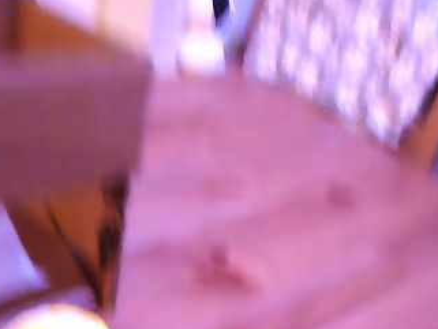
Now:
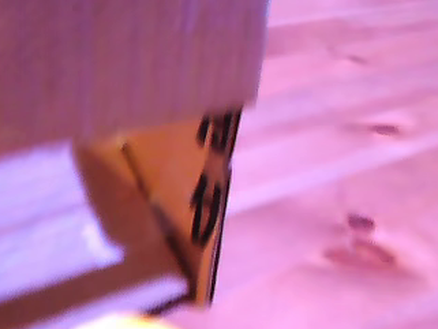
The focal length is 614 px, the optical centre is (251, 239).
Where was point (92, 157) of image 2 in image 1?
[24, 213]
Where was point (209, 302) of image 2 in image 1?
[112, 305]
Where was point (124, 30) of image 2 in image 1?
[60, 131]
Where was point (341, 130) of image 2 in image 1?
[204, 193]
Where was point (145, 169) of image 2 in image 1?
[63, 219]
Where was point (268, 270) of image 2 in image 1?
[153, 288]
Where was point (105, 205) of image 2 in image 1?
[35, 245]
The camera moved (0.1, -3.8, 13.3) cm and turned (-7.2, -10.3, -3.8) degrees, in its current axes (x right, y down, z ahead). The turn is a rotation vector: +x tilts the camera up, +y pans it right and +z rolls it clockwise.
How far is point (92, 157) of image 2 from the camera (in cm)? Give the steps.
In image 1: (24, 213)
Lens distortion: small
Corrected for the turn = (24, 213) rotated by (7.2, 10.3, 3.8) degrees = (145, 127)
Parallax in x = 145 - 92 = 53 px
Pixels from centre = 145 - 251 = -106 px
Depth = (focal length * move right - pixels from centre * move ahead) / parallax = (614 * 0.1 - (-106) * 13.3) / 53 = (61.4 - (-1409.8)) / 53 = 1471.2 / 53 = 27.8 cm
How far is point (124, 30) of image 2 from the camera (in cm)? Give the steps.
In image 1: (60, 131)
Lens distortion: small
Corrected for the turn = (60, 131) rotated by (7.2, 10.3, 3.8) degrees = (182, 46)
Parallax in x = 182 - 124 = 58 px
Pixels from centre = 182 - 251 = -69 px
Depth = (focal length * move right - pixels from centre * move ahead) / parallax = (614 * 0.1 - (-69) * 13.3) / 58 = (61.4 - (-917.7)) / 58 = 979.1 / 58 = 16.9 cm
